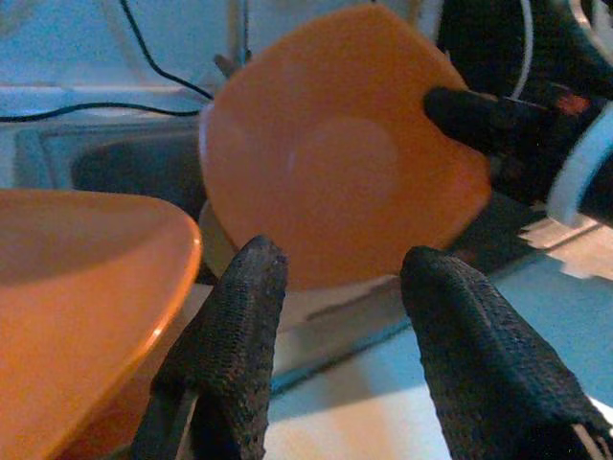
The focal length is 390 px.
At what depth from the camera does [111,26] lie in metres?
0.466

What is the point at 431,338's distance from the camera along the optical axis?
7.9cm

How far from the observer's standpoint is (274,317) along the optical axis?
80mm

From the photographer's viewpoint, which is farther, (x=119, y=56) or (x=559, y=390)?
(x=119, y=56)

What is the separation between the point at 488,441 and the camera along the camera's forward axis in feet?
0.197

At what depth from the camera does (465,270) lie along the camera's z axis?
0.080 m

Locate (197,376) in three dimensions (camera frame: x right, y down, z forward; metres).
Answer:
(-0.016, 0.021, 0.058)

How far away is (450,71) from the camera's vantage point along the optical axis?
238 millimetres

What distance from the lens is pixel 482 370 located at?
0.202 feet

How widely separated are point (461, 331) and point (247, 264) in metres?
0.044

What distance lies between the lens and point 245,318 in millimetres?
67

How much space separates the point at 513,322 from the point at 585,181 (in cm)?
15.1

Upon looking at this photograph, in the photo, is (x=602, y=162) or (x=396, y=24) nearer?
(x=602, y=162)

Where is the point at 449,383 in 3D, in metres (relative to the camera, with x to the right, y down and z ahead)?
(0.026, 0.027, 0.070)

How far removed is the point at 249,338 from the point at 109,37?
0.535 metres

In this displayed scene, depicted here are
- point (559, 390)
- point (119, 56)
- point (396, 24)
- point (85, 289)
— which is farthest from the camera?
point (119, 56)

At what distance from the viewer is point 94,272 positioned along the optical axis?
17.4cm

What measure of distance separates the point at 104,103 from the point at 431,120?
1.426 ft

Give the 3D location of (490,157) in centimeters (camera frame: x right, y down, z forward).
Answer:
(10.6, -4.5, 22.1)

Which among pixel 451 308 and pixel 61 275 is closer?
pixel 451 308

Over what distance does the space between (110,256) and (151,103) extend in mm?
417

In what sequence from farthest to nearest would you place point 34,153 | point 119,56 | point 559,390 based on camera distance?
point 119,56
point 34,153
point 559,390

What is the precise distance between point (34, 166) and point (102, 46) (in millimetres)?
206
